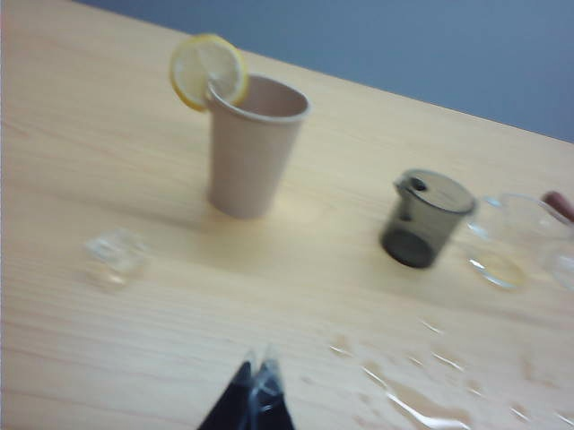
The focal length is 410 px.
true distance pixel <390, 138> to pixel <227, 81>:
30.6 cm
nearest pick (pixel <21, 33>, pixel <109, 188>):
Pixel <109, 188>
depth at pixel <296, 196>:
37.2 cm
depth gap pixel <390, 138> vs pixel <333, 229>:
18.9 cm
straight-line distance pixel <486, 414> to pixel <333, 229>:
16.9 cm
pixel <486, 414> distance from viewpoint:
24.3 cm
